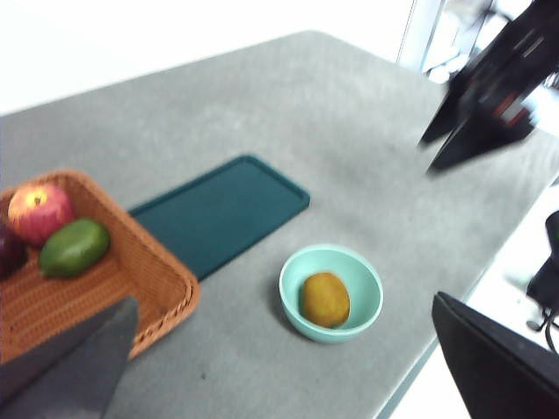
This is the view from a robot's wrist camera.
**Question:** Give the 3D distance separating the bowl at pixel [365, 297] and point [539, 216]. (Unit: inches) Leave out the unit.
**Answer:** 16

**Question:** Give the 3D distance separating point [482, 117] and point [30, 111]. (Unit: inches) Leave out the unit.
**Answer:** 30

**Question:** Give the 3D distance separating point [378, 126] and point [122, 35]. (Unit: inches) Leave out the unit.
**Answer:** 22

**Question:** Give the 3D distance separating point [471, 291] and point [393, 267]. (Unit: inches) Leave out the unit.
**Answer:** 4

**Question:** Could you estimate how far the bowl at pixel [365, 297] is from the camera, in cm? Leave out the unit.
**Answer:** 48

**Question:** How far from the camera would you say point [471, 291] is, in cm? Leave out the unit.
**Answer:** 54

